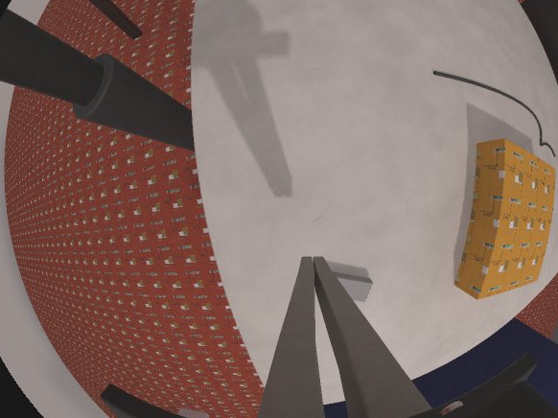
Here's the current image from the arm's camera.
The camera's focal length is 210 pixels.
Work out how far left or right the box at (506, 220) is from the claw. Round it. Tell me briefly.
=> About 21 cm to the right.
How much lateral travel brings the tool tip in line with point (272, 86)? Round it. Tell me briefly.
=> Roughly 3 cm to the left for point (272, 86).
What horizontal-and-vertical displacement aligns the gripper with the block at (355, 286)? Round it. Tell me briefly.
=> Approximately 4 cm to the right and 4 cm down.
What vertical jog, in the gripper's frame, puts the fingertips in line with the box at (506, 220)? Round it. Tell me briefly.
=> Approximately 2 cm up.
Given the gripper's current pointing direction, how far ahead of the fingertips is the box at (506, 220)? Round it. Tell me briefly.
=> Close to 1 cm.
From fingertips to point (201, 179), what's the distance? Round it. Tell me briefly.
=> About 12 cm from point (201, 179).
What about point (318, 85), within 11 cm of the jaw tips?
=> no
